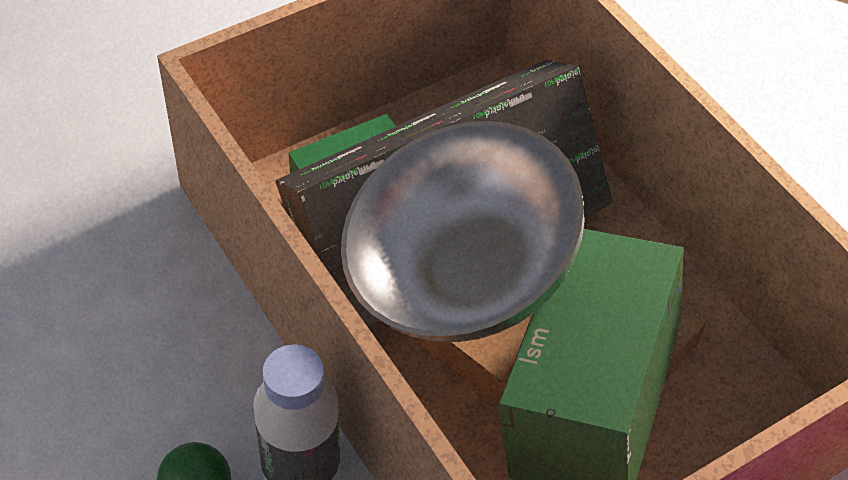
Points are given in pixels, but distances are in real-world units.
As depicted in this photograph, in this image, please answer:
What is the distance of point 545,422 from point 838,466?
19.6cm

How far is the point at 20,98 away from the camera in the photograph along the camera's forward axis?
0.900 meters

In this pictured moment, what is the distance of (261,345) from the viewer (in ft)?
2.591

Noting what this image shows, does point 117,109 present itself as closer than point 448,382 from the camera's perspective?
No

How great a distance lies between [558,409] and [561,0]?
1.006 feet

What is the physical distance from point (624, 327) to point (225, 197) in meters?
0.245

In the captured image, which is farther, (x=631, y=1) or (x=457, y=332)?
(x=631, y=1)

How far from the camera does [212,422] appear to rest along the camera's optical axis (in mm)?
757

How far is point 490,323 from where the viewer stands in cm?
66.1

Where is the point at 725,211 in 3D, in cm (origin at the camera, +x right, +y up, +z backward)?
(17.9, 1.7, -78.2)

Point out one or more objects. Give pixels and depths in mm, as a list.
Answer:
- bottle (297, 418): 660 mm
- bowl (463, 231): 741 mm

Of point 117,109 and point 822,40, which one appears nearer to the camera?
point 117,109

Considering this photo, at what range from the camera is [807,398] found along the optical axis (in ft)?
2.553

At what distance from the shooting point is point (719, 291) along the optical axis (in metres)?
0.822

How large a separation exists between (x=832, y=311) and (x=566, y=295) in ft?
0.513

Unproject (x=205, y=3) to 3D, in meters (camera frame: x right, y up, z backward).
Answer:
(-0.159, 0.173, -0.962)

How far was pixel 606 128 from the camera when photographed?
86.1 centimetres

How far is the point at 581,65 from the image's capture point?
0.855 metres
